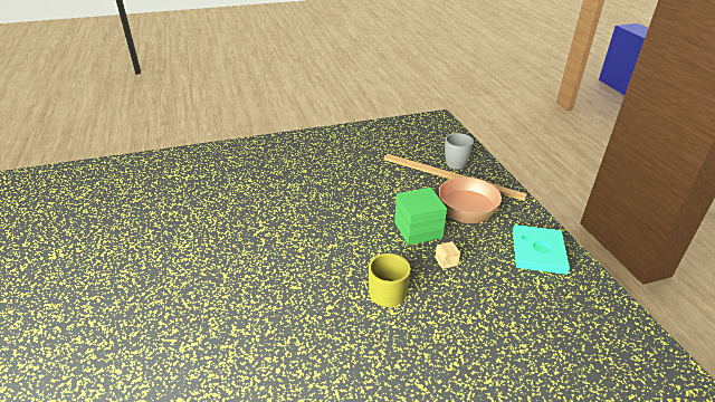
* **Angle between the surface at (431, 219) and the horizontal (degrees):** 90°
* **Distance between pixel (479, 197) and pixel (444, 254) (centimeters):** 17.5 centimetres
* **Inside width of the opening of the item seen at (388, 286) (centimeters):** 4.7 centimetres
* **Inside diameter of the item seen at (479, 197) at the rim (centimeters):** 9.4 centimetres
